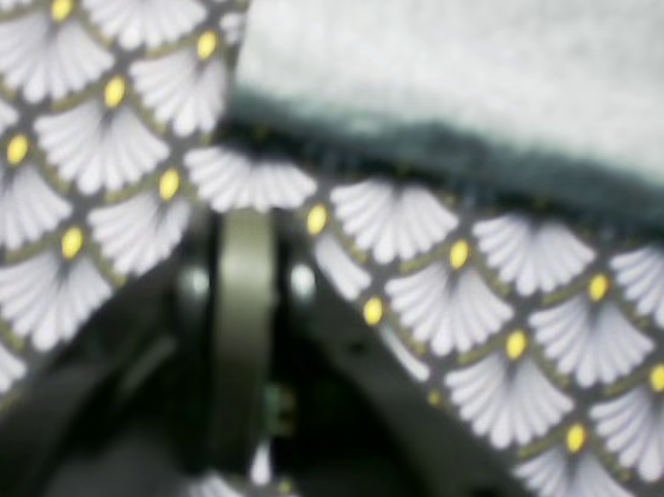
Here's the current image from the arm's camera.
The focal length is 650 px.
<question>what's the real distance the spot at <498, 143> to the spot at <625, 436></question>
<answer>Approx. 82 millimetres.</answer>
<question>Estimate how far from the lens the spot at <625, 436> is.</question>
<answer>Approx. 177 millimetres.</answer>
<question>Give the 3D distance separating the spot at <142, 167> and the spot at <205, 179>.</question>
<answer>Approx. 16 millimetres.</answer>
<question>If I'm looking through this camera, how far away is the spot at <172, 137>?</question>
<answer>Approx. 162 millimetres.</answer>
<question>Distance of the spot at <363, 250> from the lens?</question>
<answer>Approx. 170 millimetres.</answer>
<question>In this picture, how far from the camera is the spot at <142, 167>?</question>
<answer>Approx. 159 millimetres.</answer>
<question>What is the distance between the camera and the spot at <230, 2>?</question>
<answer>Approx. 174 millimetres.</answer>
